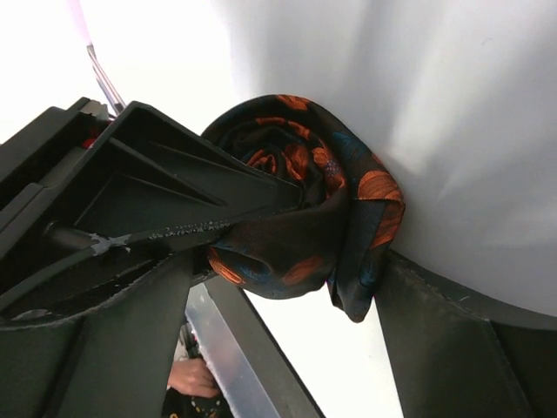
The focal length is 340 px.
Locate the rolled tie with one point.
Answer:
[305, 200]

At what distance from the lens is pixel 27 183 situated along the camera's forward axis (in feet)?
0.41

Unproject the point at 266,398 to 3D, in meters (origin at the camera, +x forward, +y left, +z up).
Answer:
(0.414, 0.019, -0.229)

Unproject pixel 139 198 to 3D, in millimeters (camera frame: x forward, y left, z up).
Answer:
(127, 53, 5)

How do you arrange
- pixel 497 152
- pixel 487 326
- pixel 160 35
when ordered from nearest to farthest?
pixel 487 326
pixel 497 152
pixel 160 35

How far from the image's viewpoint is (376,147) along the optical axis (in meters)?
0.13

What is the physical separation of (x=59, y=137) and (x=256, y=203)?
0.08 metres

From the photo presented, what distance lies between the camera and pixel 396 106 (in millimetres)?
116

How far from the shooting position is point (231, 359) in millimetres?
525

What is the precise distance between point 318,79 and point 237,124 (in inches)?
1.56

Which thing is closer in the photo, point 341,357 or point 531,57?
point 531,57

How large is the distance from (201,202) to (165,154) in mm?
32

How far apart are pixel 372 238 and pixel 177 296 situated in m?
0.07

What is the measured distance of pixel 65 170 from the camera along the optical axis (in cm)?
12.5

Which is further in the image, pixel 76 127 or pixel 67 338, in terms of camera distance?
pixel 76 127

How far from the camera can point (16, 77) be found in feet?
2.17

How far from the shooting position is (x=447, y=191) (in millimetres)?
110

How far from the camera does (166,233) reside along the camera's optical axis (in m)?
0.11
